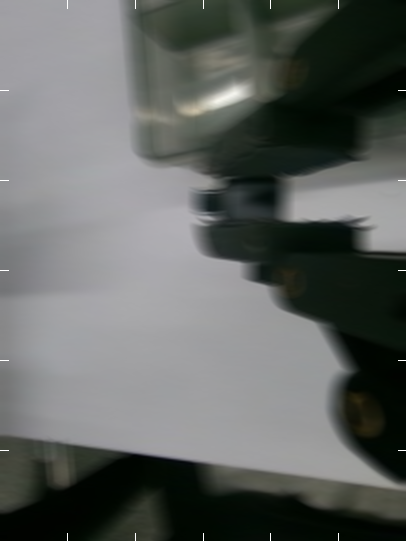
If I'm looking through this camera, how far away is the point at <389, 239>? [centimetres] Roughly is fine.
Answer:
16
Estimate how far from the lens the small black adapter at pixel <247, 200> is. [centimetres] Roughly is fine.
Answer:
9
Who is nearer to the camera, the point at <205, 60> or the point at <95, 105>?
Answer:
point at <205, 60>
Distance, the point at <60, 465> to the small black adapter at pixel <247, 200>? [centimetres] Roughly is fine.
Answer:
132
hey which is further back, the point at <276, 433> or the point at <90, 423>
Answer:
point at <90, 423>
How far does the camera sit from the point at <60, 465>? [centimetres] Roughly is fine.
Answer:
117
